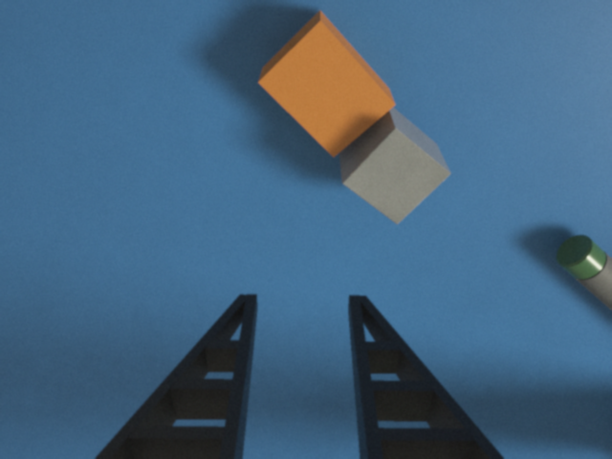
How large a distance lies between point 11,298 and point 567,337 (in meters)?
0.31

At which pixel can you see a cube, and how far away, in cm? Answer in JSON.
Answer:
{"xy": [393, 165], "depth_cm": 21.7}

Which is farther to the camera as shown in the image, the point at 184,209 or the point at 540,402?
the point at 540,402

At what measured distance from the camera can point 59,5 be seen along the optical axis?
8.50 inches

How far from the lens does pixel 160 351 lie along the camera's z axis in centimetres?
31.6

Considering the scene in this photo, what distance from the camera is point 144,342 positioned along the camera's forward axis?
312 millimetres

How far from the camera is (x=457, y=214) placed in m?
0.27

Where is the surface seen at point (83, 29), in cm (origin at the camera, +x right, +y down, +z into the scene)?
(-9.1, -8.2, 22.1)

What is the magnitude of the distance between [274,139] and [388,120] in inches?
2.15

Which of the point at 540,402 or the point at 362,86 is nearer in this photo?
the point at 362,86

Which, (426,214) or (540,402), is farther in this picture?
(540,402)

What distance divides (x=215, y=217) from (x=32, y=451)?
0.23 metres

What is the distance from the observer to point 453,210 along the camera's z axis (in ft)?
0.86

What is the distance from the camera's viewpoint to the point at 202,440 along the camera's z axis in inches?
3.26

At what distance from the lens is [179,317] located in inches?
11.89

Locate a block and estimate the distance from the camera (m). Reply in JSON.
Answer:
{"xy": [326, 85], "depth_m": 0.210}

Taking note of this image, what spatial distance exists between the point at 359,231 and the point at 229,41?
0.358 ft

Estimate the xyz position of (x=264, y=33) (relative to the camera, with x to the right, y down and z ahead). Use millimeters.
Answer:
(-17, -80, 221)

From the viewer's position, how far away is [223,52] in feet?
0.74
